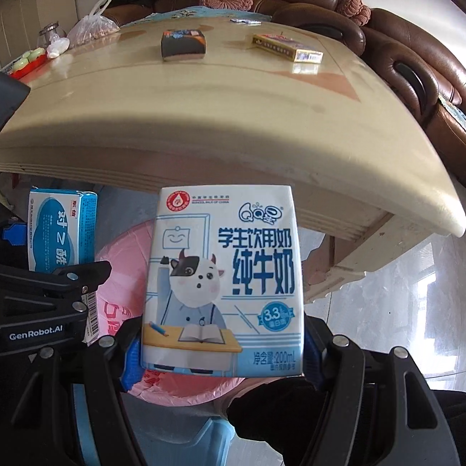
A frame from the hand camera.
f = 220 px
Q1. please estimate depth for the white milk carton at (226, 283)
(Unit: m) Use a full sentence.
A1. In camera coordinates, the white milk carton at (226, 283) has a depth of 0.084 metres.

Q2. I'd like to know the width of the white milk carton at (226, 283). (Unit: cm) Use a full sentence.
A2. Width-wise, the white milk carton at (226, 283) comes in at 6.2 centimetres.

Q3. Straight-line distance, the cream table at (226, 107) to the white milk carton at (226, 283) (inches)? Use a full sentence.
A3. The cream table at (226, 107) and the white milk carton at (226, 283) sit about 4.8 inches from each other.

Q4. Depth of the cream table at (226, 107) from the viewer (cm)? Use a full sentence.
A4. The distance from the camera to the cream table at (226, 107) is 13.4 centimetres.

